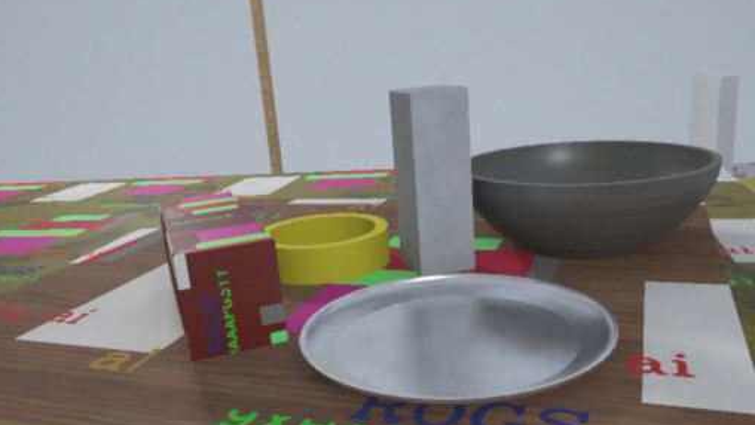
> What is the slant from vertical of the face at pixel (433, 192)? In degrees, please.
0
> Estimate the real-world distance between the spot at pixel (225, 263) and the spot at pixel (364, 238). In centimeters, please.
13.0
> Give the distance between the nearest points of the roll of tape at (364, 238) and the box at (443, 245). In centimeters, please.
0.8
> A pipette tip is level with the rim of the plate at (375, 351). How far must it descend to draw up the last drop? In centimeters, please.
0.8
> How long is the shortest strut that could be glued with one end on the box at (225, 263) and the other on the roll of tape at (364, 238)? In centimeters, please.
0.8
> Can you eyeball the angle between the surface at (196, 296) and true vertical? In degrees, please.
0
